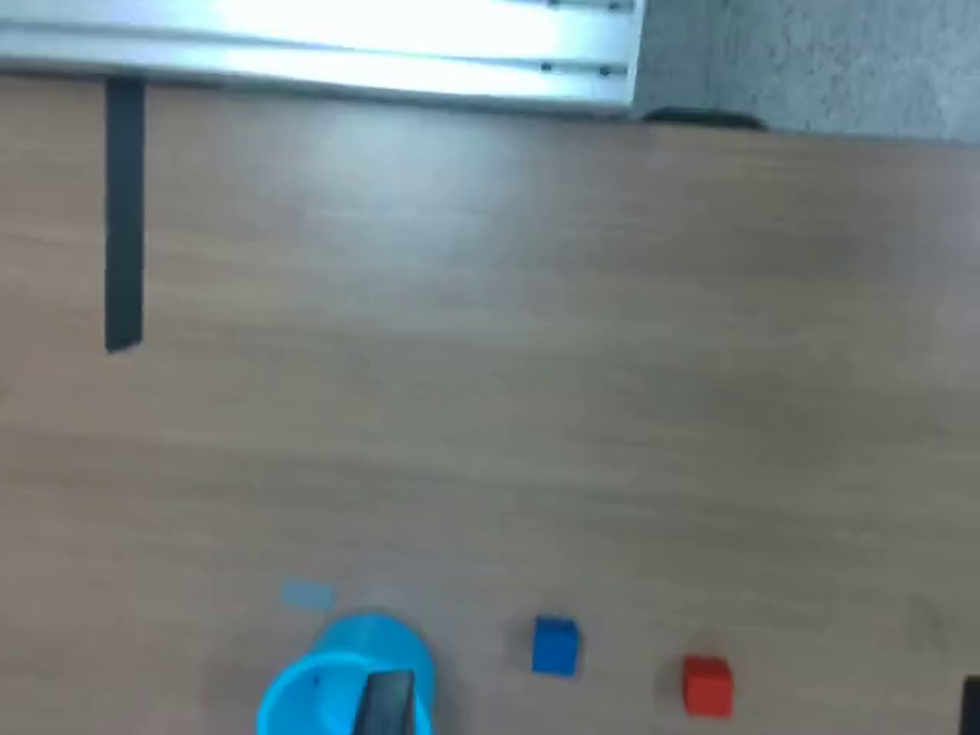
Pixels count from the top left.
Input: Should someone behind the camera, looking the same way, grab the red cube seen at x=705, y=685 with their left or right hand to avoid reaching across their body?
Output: right
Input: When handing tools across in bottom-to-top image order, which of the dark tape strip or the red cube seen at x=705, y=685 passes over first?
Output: the red cube
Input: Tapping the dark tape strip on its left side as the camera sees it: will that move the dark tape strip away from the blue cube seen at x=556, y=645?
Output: no
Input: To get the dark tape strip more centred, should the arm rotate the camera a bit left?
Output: yes
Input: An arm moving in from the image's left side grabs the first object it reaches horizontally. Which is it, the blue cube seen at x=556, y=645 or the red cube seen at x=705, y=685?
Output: the blue cube
